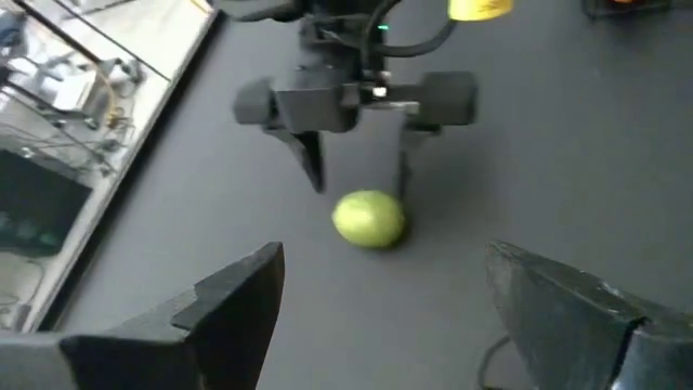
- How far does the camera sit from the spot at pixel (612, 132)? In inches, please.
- Depth: 10.6in.
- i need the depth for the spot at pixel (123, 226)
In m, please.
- I'd say 0.473m.
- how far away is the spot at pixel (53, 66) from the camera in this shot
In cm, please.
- About 298.7cm from the camera.
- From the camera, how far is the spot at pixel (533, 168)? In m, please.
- I'd estimate 0.282m.
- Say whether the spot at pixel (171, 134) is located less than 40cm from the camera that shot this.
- No
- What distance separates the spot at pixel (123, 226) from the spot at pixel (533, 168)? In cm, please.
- Best guess: 49.8cm.
